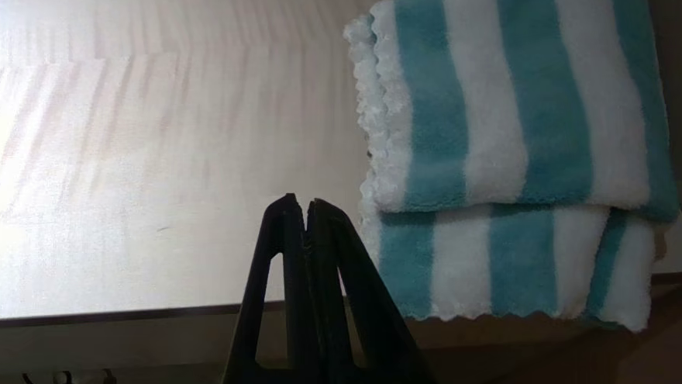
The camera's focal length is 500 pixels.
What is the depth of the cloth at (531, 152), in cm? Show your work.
Real span ~ 15.4 cm
Edges: (368, 166), (669, 142)
Span in pixels = sqrt((669 - 368)**2 + (166 - 142)**2) = 302 px
Distance = focal length * real span / span in pixels = 500 * 15.4 / 302 = 25.5 cm
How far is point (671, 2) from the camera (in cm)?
29.0
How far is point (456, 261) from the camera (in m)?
0.26
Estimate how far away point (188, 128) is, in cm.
34.6
